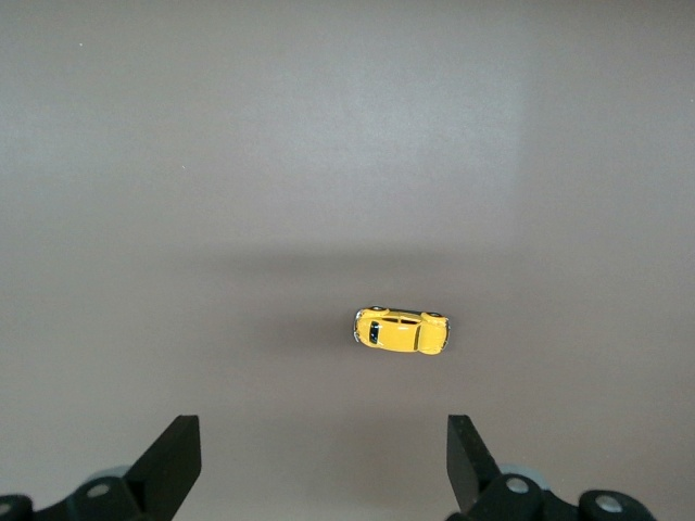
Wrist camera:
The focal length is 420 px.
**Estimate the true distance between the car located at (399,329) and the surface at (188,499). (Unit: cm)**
Estimated: 38.1 cm.

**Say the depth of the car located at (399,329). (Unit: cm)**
It's about 47.4 cm away.

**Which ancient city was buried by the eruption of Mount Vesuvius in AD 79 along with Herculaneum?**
Pompeii was buried by that eruption along with Herculaneum.

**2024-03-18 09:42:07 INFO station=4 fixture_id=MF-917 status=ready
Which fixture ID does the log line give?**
MF-917

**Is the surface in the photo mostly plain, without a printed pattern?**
Yes, the surface is plain.

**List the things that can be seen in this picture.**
Yellow toy car, two black gripper fingers, grey surface

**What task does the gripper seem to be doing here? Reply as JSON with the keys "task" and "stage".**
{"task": "picking up a toy car", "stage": "approaching, not yet grasped"}

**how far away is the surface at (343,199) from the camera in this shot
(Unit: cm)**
Its depth is about 48.5 cm.

